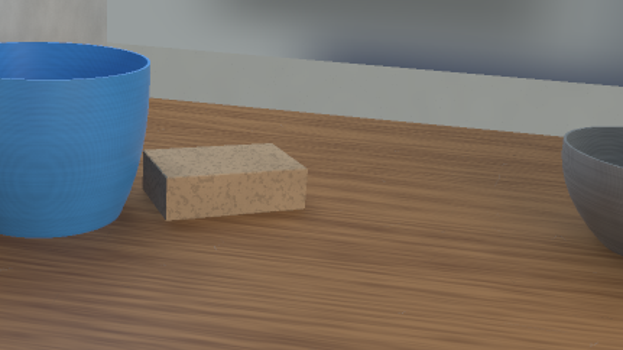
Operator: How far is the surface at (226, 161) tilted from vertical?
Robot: 90 deg.
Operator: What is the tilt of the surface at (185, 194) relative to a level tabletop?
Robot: 90 deg.
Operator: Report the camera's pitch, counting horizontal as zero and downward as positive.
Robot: 18 deg.
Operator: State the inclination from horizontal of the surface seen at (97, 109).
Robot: 88 deg.
